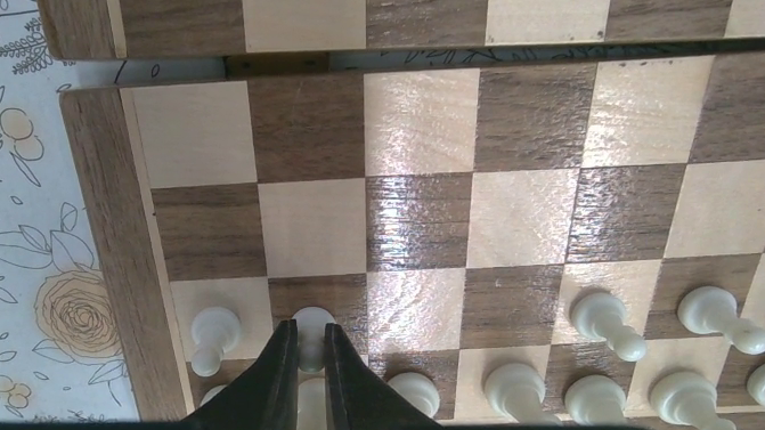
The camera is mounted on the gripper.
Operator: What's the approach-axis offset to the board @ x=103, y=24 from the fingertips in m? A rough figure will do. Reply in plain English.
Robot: For the fingertips to be even with the board @ x=103, y=24, the arm must advance 0.04 metres.
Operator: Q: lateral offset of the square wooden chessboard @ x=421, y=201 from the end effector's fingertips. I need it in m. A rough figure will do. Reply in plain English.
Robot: The lateral move that lines the hand up with the square wooden chessboard @ x=421, y=201 is 0.03 metres to the right.
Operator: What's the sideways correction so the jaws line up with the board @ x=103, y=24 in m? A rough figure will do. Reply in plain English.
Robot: The side offset from the fingertips to the board @ x=103, y=24 works out to 0.05 metres to the left.
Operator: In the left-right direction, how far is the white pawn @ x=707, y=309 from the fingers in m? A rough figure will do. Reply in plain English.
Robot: The lateral offset of the white pawn @ x=707, y=309 from the gripper fingertips is 0.12 metres to the right.
